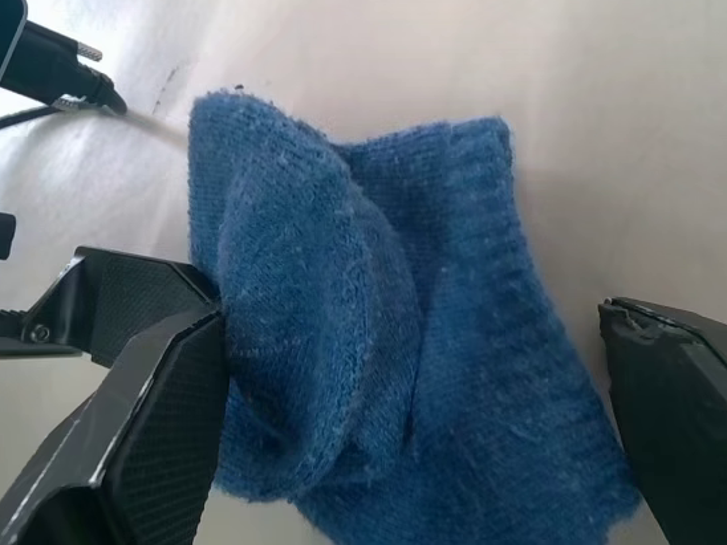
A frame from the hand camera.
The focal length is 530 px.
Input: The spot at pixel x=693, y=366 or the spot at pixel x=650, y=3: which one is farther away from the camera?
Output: the spot at pixel x=650, y=3
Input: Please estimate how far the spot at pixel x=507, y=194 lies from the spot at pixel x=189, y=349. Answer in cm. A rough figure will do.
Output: 6 centimeters
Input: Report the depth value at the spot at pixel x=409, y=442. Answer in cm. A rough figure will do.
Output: 9 centimeters
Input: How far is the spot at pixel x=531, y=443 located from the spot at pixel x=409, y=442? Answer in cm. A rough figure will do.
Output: 2 centimeters
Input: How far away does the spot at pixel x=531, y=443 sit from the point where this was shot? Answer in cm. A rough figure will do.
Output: 8 centimeters
